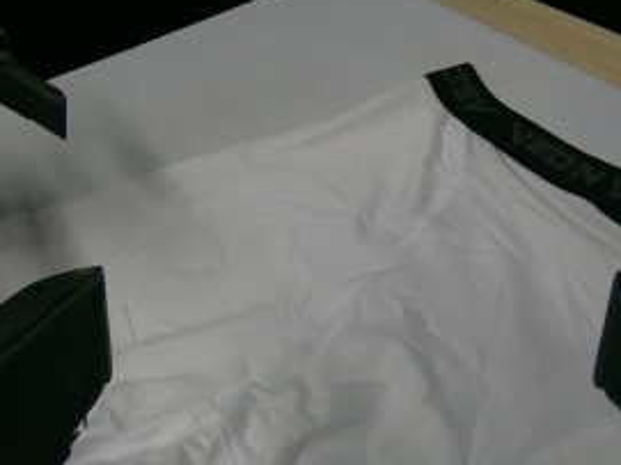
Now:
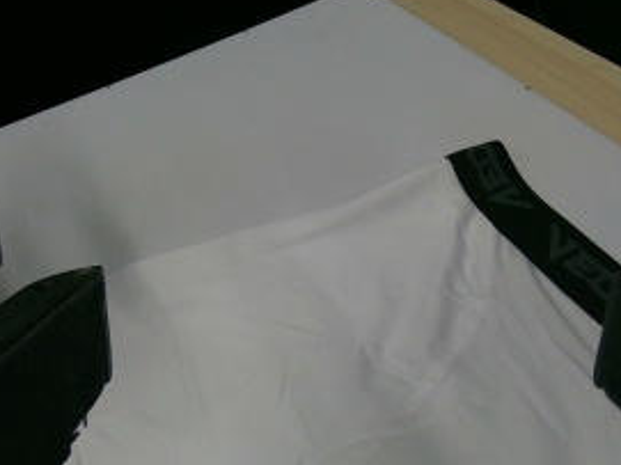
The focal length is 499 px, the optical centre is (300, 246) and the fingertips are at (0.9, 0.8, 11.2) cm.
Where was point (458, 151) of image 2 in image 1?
[435, 72]
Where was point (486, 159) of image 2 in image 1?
[459, 77]
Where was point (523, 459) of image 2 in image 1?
[492, 277]
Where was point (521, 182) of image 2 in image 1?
[488, 94]
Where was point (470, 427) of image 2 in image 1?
[448, 260]
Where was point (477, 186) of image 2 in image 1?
[451, 97]
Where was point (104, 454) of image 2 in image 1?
[145, 301]
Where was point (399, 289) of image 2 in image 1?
[387, 173]
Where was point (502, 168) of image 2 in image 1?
[472, 84]
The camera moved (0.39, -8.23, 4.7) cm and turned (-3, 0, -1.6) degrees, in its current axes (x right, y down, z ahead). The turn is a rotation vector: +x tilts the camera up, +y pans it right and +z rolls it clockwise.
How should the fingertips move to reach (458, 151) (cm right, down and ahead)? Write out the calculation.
Same point in image 1: (435, 72)
Lens distortion: small
With the camera's turn undone = (435, 72) rotated by (3, 0, 1.6) degrees = (443, 46)
Shift in y = 46 - 151 = -105 px
Pixels from centre = 46 - 246 = -200 px
Depth = (focal length × move down - pixels from centre × move ahead) / shift = (499 × (-8.23) - (-200) × 4.7) / (-105) = (-4106.77 - (-940)) / (-105) = -3166.77 / (-105) = 30.2 cm
Right of the camera = (x - centre x) × depth / focal length = (458 - 300) × 30.2 / 499 = 9.6 cm
Down from the camera = (y - centre y) × depth / focal length = (151 - 246) × 30.2 / 499 = -5.7 cm
Offset = (right, down, depth) - fingertips = (9.6, -5.7, 30.2) - (0.9, 0.8, 11.2) = (8.7, -6.5, 19.0) cm
Between the fingers? no
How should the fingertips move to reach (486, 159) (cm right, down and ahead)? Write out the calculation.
Same point in image 1: (459, 77)
Lens distortion: small
With the camera's turn undone = (459, 77) rotated by (3, 0, 1.6) degrees = (467, 52)
Shift in y = 52 - 159 = -107 px
Pixels from centre = 52 - 246 = -194 px
Depth = (focal length × move down - pixels from centre × move ahead) / shift = (499 × (-8.23) - (-194) × 4.7) / (-107) = (-4106.77 - (-911.8)) / (-107) = -3194.97 / (-107) = 29.9 cm
Right of the camera = (x - centre x) × depth / focal length = (486 - 300) × 29.9 / 499 = 11.1 cm
Down from the camera = (y - centre y) × depth / focal length = (159 - 246) × 29.9 / 499 = -5.2 cm
Offset = (right, down, depth) - fingertips = (11.1, -5.2, 29.9) - (0.9, 0.8, 11.2) = (10.2, -6.0, 18.7) cm
Between the fingers? no
